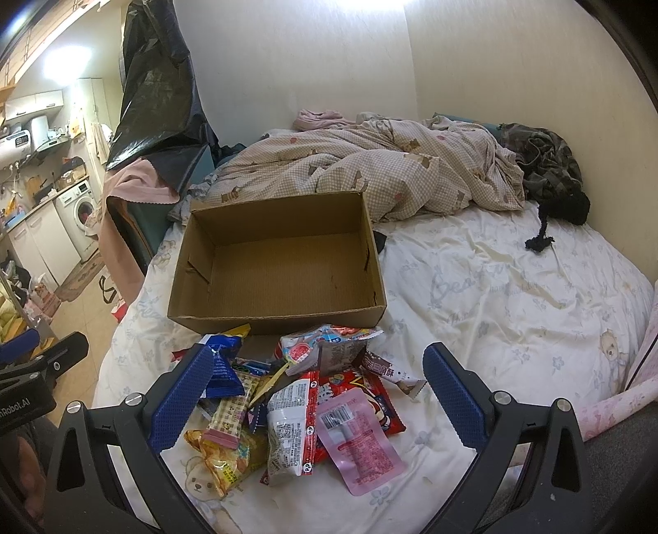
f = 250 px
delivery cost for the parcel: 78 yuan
The bed at (494, 296) or the rectangular corrugated cardboard box at (284, 263): which one is farther away from the camera?
Answer: The rectangular corrugated cardboard box is more distant.
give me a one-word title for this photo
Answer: snacks
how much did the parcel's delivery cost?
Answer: 78 yuan
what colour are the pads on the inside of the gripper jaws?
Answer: dark blue
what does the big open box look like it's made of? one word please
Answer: cardboard
Estimate, in the real 3D scene, the distance from the bed at (494, 296) to the rectangular corrugated cardboard box at (284, 263). Measure in metres.
Answer: ~0.341 m
